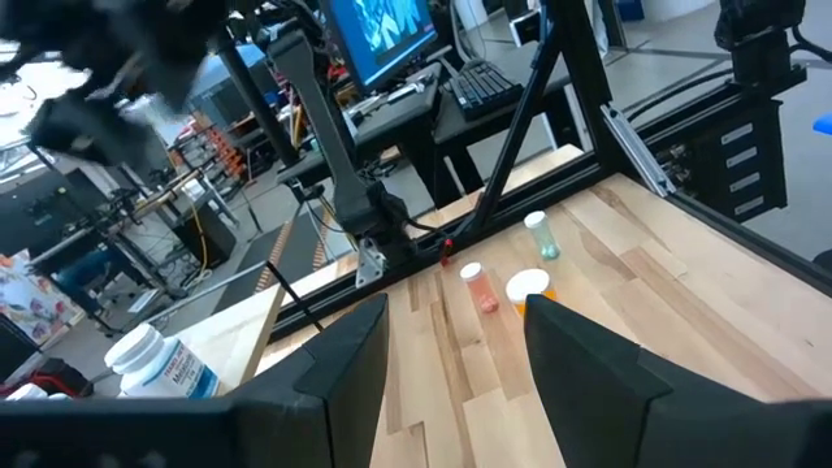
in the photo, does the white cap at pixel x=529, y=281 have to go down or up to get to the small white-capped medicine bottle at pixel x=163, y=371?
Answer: Down.
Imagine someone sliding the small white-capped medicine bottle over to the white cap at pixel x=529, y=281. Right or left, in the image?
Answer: Right.
